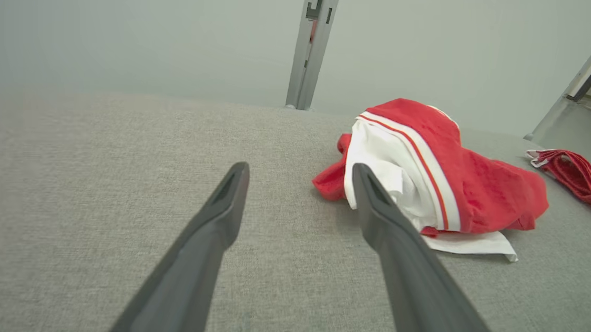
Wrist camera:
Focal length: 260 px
1. Does the point at (298, 175) appear closer to the camera than the garment at (428, 180) in this picture?
Nope
2. Does the point at (375, 185) appear closer to the camera than the point at (487, 289) in this picture?
Yep
3. Does the point at (292, 3) appear closer to the camera than the point at (368, 87) in this picture?
Yep
4. Determine the distance from the point at (298, 175) to the garment at (428, 180).
12.4 cm
5. Distance of the point at (375, 185) relative to the point at (368, 87)?
71.3 cm
6. The point at (519, 277) closer than 15 cm to the lens?
Nope
7. The point at (353, 134) — depth?
24.5 cm
8. What's the as-the-crow-flies distance from the point at (292, 3) to the point at (487, 289)?
61.6 cm
